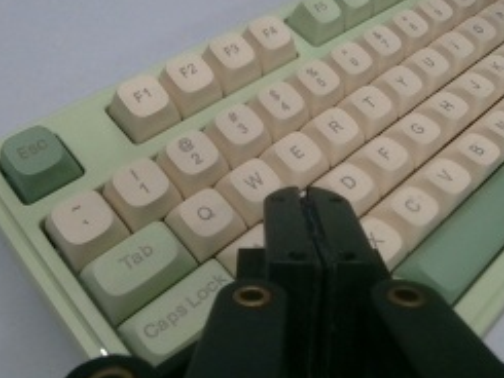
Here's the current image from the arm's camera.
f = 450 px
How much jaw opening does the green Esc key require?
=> 1.9 centimetres
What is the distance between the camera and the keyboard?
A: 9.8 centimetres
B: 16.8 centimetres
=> B
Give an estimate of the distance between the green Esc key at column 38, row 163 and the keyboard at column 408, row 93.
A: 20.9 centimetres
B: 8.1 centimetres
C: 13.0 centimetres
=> C
